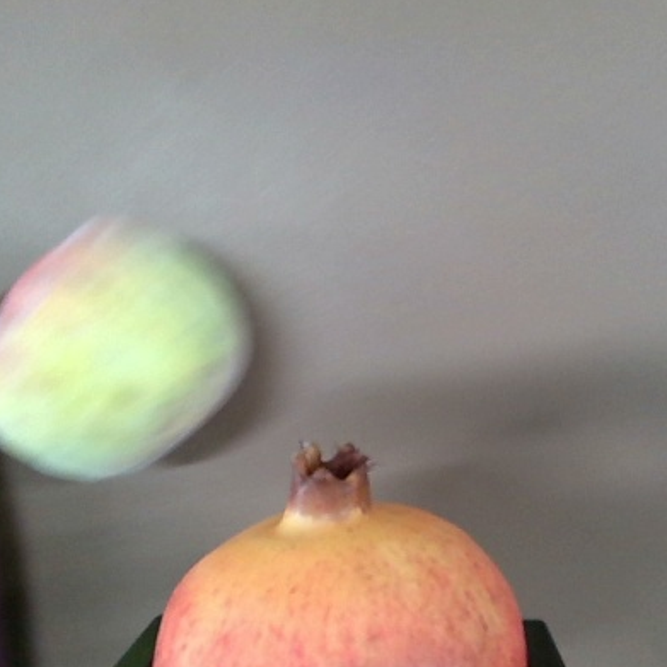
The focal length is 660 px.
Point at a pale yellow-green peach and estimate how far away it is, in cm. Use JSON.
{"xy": [115, 347], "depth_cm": 17.6}
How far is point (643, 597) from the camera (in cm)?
26.2
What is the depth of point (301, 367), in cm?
24.6
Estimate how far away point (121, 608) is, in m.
0.259
